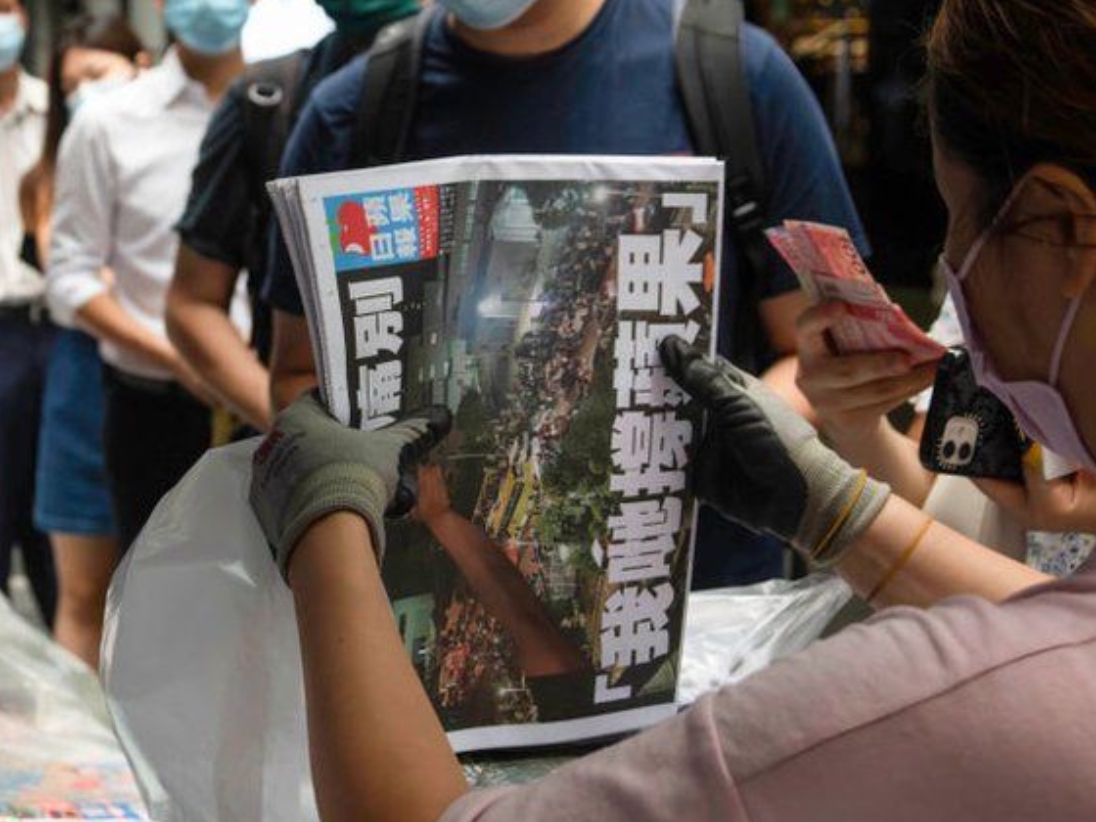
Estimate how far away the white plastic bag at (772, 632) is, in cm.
212.5
